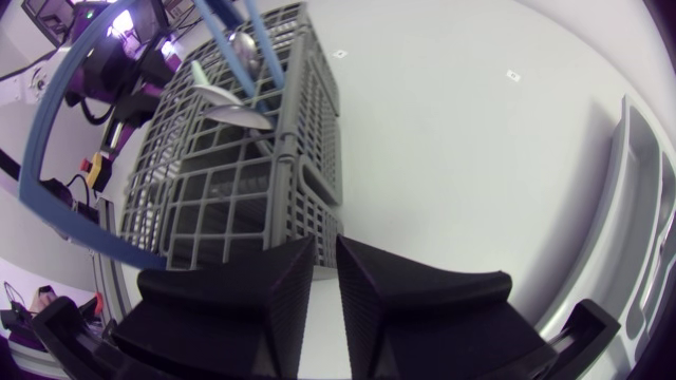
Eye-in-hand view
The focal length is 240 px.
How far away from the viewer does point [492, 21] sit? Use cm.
25.2

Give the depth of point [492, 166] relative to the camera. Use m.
0.181

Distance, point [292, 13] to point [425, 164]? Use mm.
176

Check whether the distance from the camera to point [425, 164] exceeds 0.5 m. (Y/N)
N.

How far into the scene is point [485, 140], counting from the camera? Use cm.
19.3

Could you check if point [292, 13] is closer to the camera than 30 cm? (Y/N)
Y.

